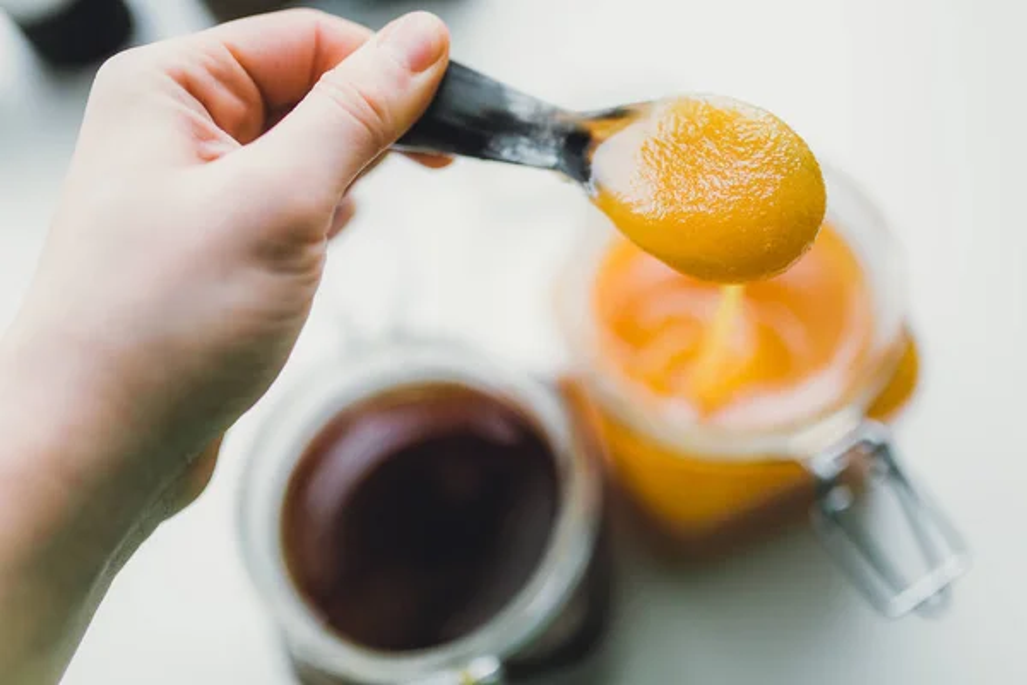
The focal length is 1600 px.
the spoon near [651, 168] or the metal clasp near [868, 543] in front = the spoon
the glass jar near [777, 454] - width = 10.8 cm
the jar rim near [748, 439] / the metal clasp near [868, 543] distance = 5.2 cm
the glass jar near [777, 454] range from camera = 44.6 cm
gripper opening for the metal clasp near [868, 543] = 3.2 cm
